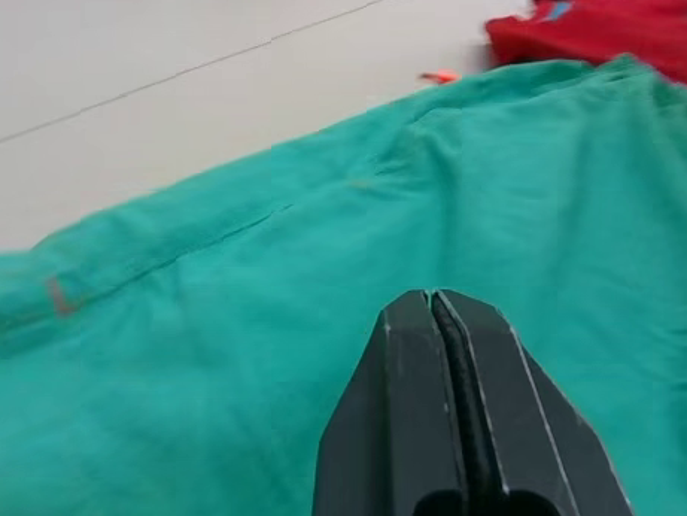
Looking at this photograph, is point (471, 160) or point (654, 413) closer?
point (654, 413)

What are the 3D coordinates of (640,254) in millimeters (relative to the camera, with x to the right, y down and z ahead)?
(90, -1, 174)

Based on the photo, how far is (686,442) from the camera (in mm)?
123

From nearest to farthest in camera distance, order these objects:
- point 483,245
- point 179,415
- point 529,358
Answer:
point 529,358
point 179,415
point 483,245

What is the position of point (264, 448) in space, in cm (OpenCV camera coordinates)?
(-1.5, 3.7, 11.5)

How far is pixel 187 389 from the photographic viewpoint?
0.125 m

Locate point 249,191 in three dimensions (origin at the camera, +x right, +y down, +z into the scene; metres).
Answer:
(-0.029, -0.021, 0.187)

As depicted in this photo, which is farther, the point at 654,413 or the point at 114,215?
the point at 114,215

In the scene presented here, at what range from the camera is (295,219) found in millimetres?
178

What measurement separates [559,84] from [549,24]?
0.122 m

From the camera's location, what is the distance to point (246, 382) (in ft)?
0.415

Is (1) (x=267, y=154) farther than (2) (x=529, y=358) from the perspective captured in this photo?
Yes

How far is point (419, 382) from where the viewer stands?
0.219 ft

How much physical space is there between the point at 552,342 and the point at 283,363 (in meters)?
0.065

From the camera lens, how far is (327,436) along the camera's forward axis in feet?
0.212

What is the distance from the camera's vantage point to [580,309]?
15.4cm

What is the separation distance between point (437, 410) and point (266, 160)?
0.162 m

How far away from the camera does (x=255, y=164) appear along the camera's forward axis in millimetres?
209

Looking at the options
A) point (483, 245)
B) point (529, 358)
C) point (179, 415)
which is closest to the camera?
point (529, 358)

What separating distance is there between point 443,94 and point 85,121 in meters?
0.172

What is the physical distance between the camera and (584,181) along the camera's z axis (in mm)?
205

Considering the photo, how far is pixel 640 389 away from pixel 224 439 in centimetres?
9.3

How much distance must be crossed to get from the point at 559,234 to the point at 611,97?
9.8 cm
